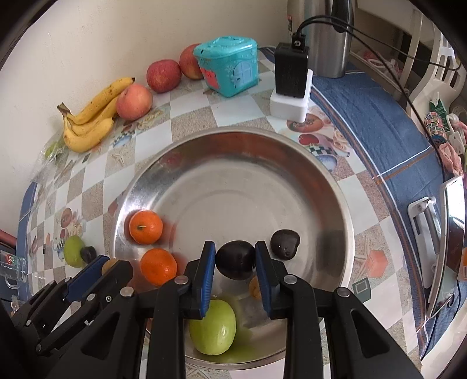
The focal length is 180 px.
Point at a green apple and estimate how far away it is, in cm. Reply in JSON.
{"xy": [213, 333], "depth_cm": 10.9}
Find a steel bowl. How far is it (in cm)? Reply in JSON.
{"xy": [221, 186], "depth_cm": 19.6}
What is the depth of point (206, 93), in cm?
27.0
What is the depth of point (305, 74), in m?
0.154
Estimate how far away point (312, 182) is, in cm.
15.8
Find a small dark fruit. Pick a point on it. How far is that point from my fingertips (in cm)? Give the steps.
Where the fingertips would meet: pixel (234, 249), depth ≈ 12.9 cm
Small dark fruit: pixel (284, 240), depth ≈ 14.5 cm
Ahead = object depth - fingertip depth = 14.5 - 12.9 = 1.6 cm
Right of the fingertips ≈ 4.3 cm
Down from the fingertips ≈ -0.3 cm
Distance = √(ahead² + right² + down²) = √(1.6² + 4.3² + (-0.3)²) = 4.6 cm
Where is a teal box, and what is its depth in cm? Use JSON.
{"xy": [227, 61], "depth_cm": 19.1}
